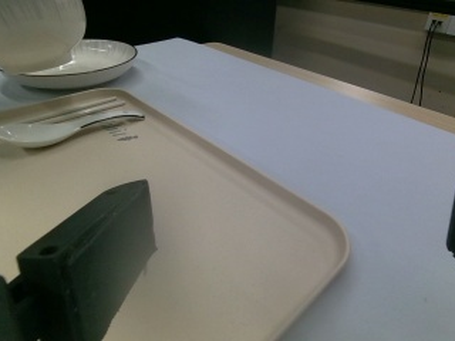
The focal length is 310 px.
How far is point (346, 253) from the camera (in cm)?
20.1
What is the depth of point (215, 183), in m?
0.27
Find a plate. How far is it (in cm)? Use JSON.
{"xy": [103, 57], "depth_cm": 50.6}
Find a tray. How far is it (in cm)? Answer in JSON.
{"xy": [250, 256], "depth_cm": 20.8}
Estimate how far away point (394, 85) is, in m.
1.44
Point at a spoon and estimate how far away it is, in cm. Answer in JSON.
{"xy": [29, 135], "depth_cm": 29.3}
